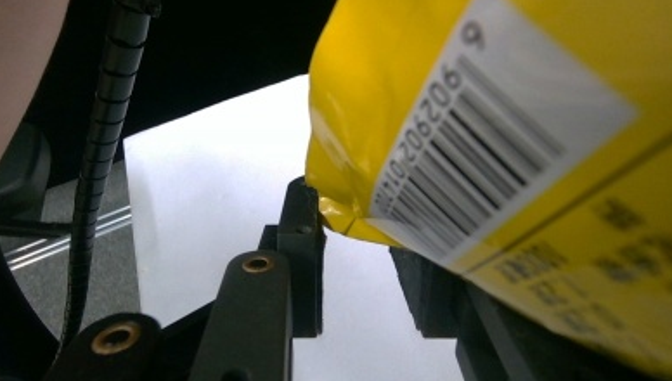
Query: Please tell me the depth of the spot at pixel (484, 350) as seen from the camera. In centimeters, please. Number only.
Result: 7.1
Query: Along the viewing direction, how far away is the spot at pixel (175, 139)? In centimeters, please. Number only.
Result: 33.2
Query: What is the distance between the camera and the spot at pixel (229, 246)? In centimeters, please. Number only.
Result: 25.4
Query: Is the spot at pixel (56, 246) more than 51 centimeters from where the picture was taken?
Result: Yes.
